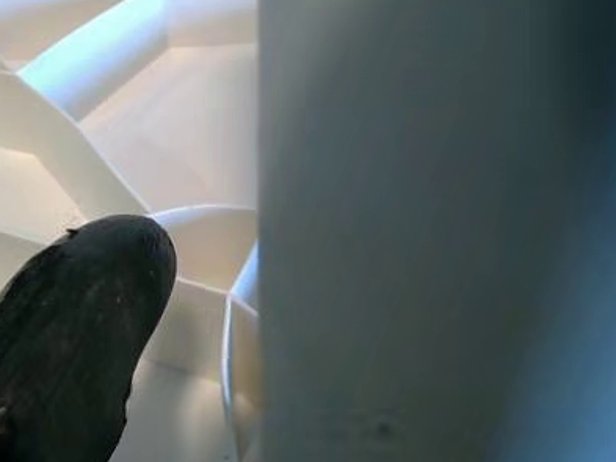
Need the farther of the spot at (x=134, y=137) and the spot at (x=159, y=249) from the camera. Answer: The spot at (x=134, y=137)
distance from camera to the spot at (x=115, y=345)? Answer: ~0.075 meters
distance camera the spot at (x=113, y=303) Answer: ~0.076 meters
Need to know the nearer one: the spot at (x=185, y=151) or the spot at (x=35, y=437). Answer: The spot at (x=35, y=437)
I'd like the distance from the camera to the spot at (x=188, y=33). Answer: ~0.271 meters
